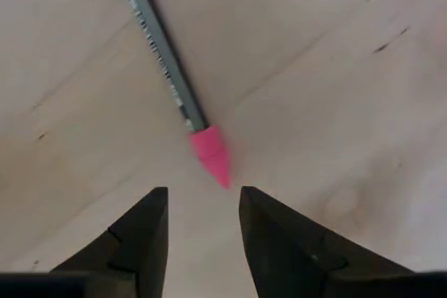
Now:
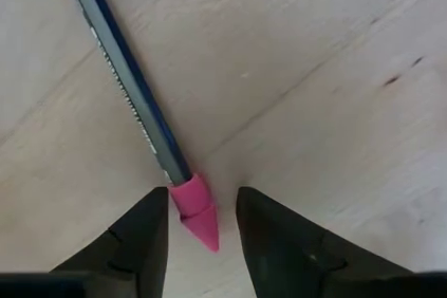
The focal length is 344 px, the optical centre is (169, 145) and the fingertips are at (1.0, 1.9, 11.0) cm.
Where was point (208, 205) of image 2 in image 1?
[222, 150]
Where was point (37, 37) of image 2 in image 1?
[88, 5]
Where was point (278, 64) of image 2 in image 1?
[285, 36]
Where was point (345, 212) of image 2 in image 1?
[335, 160]
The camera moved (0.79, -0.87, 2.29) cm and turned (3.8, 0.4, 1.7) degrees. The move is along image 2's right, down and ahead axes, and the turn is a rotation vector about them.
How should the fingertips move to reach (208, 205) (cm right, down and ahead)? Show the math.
In image 1: (222, 150)
Lens distortion: small
Corrected for the turn = (222, 150) rotated by (-3.8, -0.4, -1.7) degrees = (220, 171)
Disparity in y = 171 − 205 = -34 px
Pixels from centre = 171 − 145 = 26 px
Depth = (focal length × move down − pixels from centre × move ahead) / disparity = (344 × (-0.87) − 26 × 2.29) / (-34) = (-299.28 − 59.54) / (-34) = -358.82 / (-34) = 10.6 cm
Right of the camera = (x − centre x) × depth / focal length = (208 − 169) × 10.6 / 344 = 1.2 cm
Down from the camera = (y − centre y) × depth / focal length = (205 − 145) × 10.6 / 344 = 1.8 cm
From the fingertips = (right, down, depth) − fingertips = (1.2, 1.8, 10.6) − (1.0, 1.9, 11.0) = (0.2, -0.1, -0.4) cm
Is that point where the fingertips would close? yes
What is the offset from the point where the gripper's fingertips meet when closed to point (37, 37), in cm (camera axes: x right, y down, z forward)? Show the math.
In image 1: (88, 5)
Lens distortion: small
Corrected for the turn = (88, 5) rotated by (-3.8, -0.4, -1.7) degrees = (84, 33)
Disparity in x = 84 − 37 = 47 px
Pixels from centre = 84 − 169 = -85 px
Depth = (focal length × move right − pixels from centre × move ahead) / disparity = (344 × 0.79 − (-85) × 2.29) / 47 = (271.76 − (-194.65)) / 47 = 466.41 / 47 = 9.9 cm
Right of the camera = (x − centre x) × depth / focal length = (37 − 169) × 9.9 / 344 = -3.8 cm
Down from the camera = (y − centre y) × depth / focal length = (37 − 145) × 9.9 / 344 = -3.1 cm
From the fingertips = (right, down, depth) − fingertips = (-3.8, -3.1, 9.9) − (1.0, 1.9, 11.0) = (-4.8, -5.0, -1.1) cm
Is that point where the fingertips would close? no
